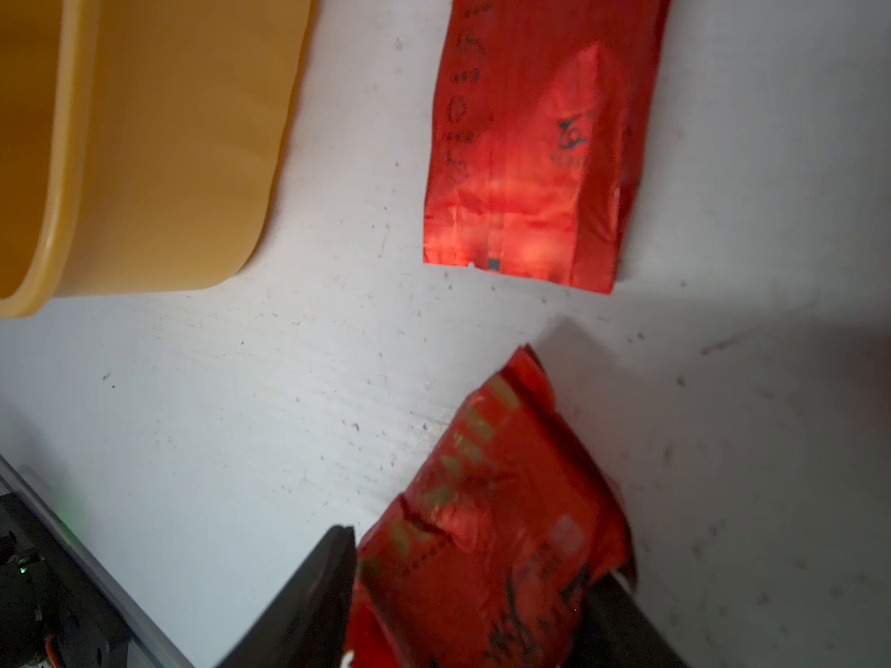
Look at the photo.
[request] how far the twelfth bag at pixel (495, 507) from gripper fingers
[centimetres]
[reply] About 2.5 centimetres.
